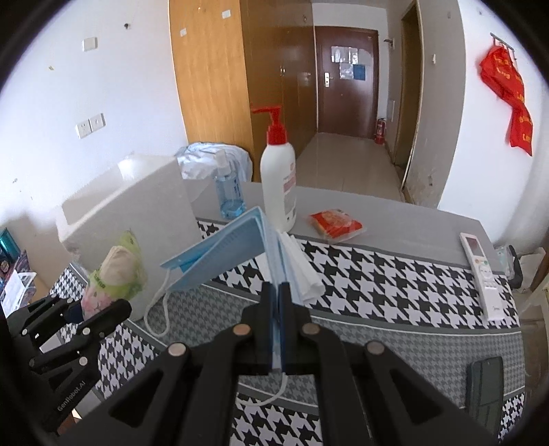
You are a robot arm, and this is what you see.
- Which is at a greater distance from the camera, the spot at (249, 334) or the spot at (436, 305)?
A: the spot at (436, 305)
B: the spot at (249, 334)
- A
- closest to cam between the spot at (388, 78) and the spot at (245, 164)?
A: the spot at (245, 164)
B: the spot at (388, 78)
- A
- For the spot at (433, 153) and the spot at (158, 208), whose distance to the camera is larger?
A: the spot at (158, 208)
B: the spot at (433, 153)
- B
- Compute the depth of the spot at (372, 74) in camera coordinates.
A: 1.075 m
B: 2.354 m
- B
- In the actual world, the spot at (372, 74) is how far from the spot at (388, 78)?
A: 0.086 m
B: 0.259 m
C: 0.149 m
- B
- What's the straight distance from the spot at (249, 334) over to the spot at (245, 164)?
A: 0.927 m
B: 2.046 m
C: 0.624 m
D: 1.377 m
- D
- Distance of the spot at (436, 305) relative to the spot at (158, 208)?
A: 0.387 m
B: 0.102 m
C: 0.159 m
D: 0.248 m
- A
